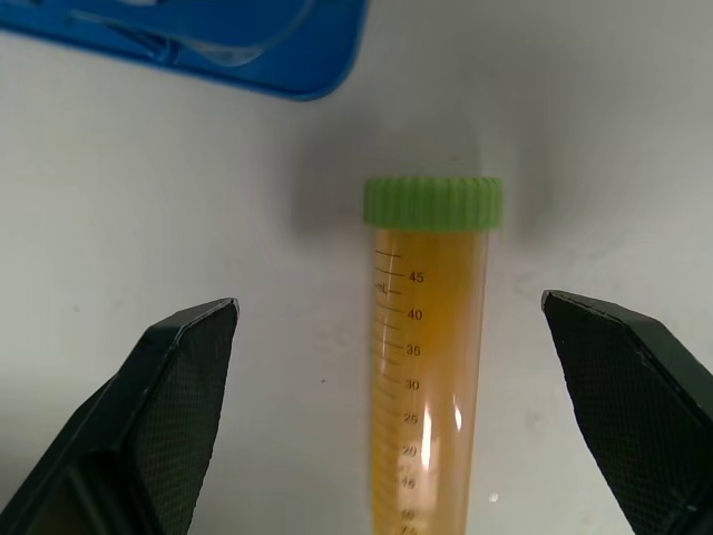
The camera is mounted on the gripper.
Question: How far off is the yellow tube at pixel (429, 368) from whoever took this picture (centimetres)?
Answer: Approximately 11 centimetres.

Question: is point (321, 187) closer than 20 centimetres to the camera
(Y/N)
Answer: Y.

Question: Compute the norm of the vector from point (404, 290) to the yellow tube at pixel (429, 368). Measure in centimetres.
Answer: Approximately 2 centimetres.

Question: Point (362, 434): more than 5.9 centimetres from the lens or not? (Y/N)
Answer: Y.

